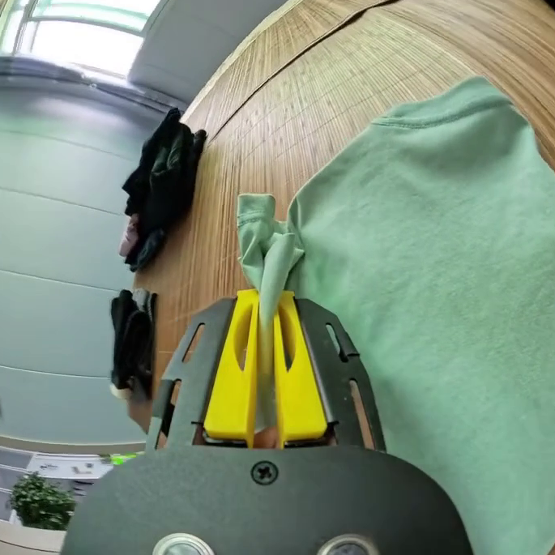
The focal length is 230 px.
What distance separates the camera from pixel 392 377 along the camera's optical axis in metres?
0.140

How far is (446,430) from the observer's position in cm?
10.3

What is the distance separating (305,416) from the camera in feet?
0.195

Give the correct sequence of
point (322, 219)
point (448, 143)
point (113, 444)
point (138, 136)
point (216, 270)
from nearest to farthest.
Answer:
point (448, 143), point (322, 219), point (216, 270), point (113, 444), point (138, 136)

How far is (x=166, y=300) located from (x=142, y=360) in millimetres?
198

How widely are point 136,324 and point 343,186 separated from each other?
65.0 cm

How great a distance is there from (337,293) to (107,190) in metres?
2.230

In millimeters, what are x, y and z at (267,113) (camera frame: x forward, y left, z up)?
(396, 18, 336)

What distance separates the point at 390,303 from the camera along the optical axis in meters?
0.155

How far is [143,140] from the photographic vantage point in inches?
75.23

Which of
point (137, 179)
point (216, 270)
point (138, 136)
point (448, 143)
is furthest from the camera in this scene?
point (138, 136)

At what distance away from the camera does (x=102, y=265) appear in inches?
57.22

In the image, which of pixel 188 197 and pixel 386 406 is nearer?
pixel 386 406

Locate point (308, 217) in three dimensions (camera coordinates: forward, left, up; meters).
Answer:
(0.229, -0.032, 0.062)

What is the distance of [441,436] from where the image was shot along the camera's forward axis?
0.103 m

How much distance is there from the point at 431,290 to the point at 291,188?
0.217 m

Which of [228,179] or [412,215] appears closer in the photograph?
[412,215]

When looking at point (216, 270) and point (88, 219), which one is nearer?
point (216, 270)

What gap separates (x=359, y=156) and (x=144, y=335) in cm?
68.2

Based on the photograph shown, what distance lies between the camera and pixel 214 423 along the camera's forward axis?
0.184 ft

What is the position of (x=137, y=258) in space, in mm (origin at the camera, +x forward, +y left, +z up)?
(835, 583, 90)

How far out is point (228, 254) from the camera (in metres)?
0.369

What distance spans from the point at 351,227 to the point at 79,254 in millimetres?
1949
